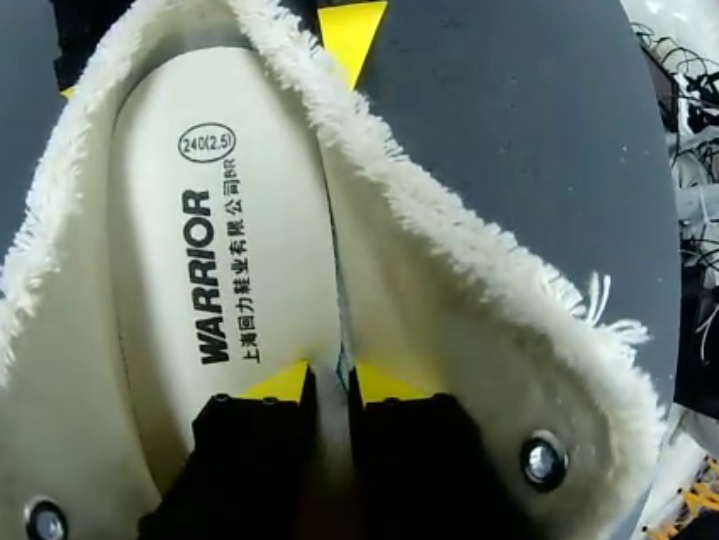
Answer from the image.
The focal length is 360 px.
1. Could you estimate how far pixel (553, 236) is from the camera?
I'd estimate 5 inches.
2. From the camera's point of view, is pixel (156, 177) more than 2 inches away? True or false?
true
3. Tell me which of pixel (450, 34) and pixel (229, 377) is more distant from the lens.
Pixel (450, 34) is the farther one.
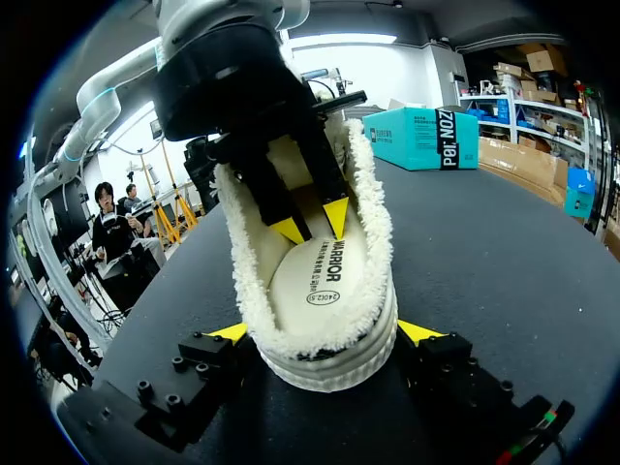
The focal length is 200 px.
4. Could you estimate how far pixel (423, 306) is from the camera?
I'd estimate 5 inches.
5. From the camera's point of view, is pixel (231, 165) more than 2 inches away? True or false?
true
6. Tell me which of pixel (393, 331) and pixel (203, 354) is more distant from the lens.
Pixel (393, 331) is the farther one.
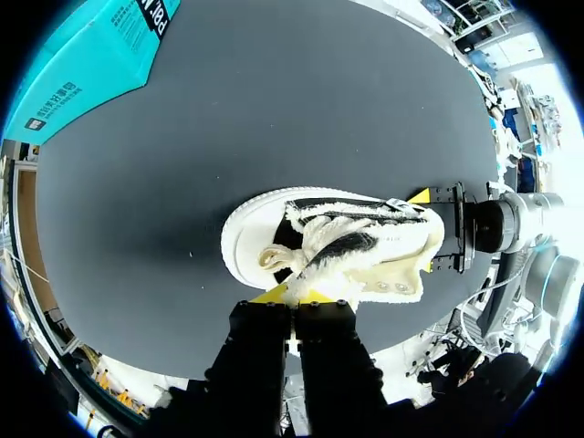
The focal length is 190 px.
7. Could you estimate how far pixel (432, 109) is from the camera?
I'd estimate 9 inches.
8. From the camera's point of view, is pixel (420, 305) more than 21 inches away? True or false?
false
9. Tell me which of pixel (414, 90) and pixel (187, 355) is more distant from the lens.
Pixel (414, 90) is the farther one.
